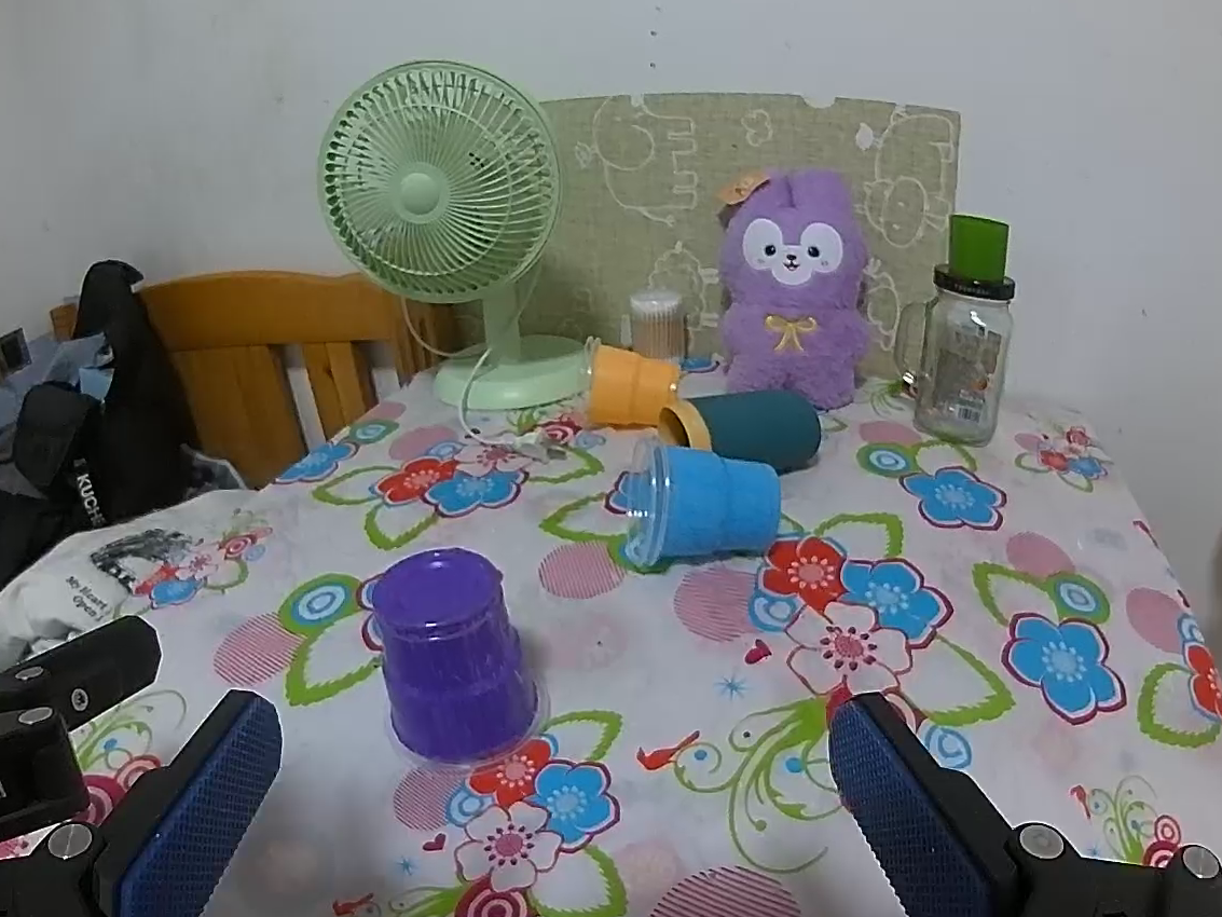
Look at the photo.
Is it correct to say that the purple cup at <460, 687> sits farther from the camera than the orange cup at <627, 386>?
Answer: No
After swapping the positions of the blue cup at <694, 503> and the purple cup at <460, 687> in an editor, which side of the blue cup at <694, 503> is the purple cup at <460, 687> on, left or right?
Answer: Right
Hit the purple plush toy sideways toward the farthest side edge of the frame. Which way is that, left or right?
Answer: Left
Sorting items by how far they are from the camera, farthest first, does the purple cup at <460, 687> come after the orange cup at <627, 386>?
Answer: Yes
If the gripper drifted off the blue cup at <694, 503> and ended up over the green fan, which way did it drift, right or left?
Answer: Left
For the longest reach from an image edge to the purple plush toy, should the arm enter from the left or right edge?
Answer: Left
